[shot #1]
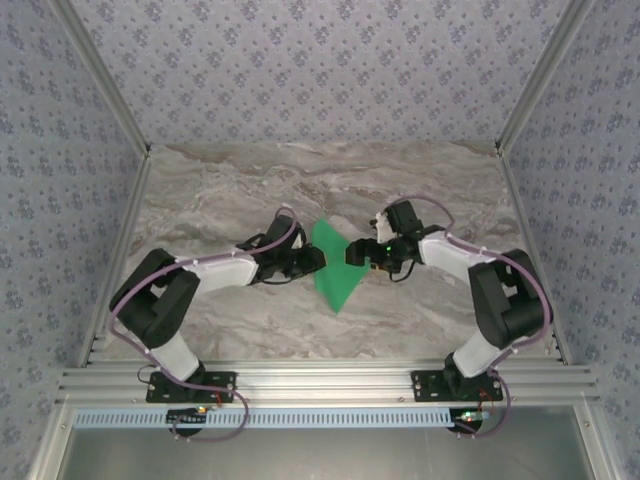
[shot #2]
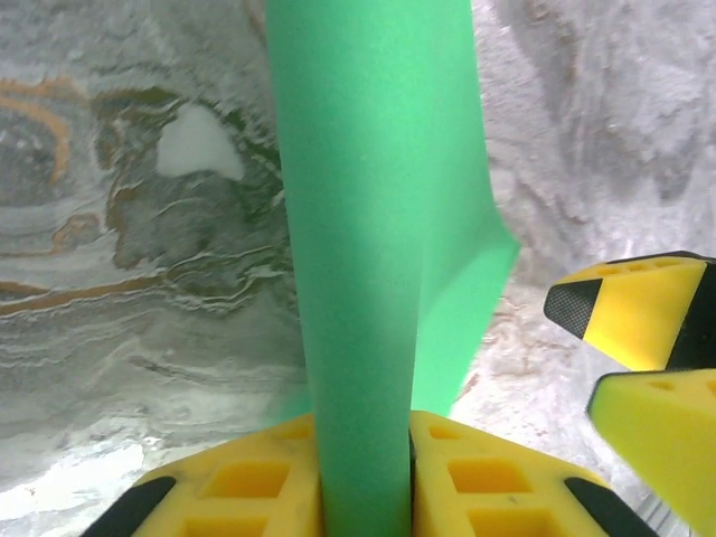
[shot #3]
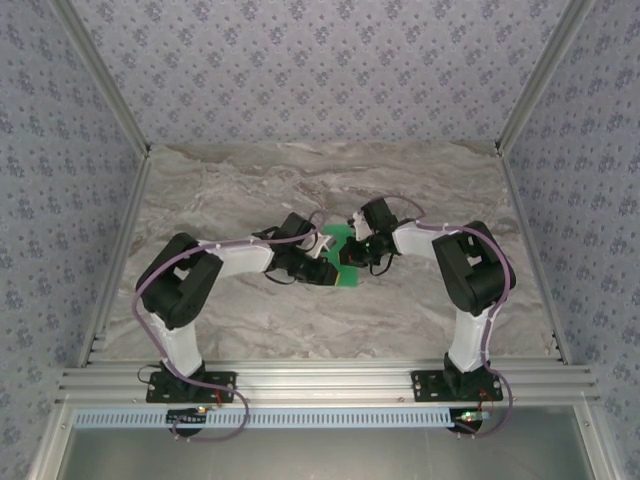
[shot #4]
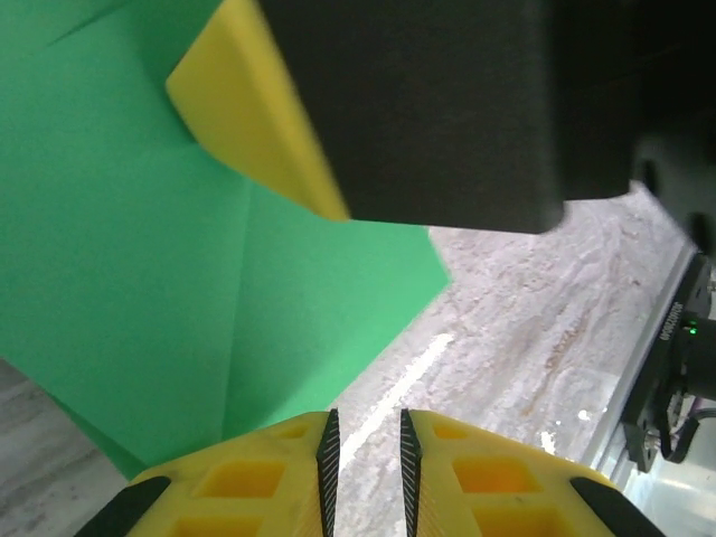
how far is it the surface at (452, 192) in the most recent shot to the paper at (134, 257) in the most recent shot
2.4in
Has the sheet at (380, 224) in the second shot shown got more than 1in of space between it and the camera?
yes
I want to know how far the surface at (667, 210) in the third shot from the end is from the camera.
14.1in
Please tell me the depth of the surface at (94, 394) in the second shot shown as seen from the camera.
3.9in
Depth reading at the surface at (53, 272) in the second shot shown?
3.6in
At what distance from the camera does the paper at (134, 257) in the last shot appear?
3.3in
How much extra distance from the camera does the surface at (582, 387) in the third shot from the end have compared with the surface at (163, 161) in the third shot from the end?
7.1in
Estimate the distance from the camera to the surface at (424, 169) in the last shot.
2.5in
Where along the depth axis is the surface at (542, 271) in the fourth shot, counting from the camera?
7.8in
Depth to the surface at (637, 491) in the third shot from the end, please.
15.8in
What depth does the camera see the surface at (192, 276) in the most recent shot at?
3.6in
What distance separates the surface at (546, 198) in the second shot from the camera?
8.8in
